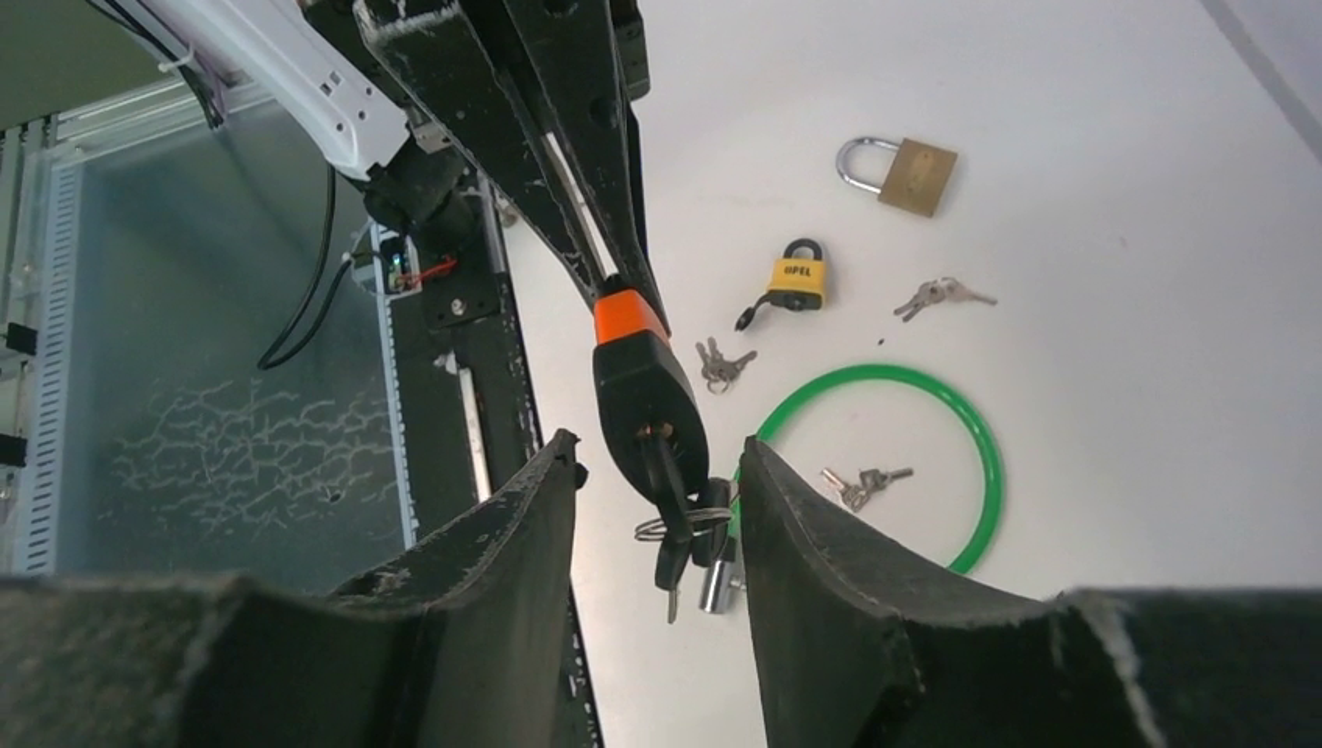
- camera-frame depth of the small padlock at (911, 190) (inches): 23.5
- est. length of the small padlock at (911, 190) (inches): 4.0
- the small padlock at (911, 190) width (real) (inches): 2.3
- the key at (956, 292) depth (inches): 22.5
